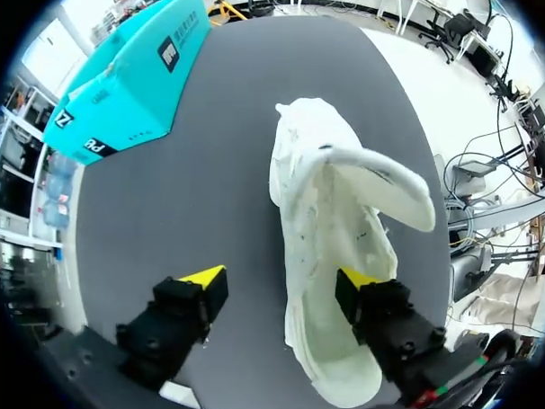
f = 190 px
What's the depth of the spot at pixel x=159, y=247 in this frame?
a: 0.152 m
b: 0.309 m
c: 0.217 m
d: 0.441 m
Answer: c
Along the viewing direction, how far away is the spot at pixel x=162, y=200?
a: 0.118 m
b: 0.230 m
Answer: b
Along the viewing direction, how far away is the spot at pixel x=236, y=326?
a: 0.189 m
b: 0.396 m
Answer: a
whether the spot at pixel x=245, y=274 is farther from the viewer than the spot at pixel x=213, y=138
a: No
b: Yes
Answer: a
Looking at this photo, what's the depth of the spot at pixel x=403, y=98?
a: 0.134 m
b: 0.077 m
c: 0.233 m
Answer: c
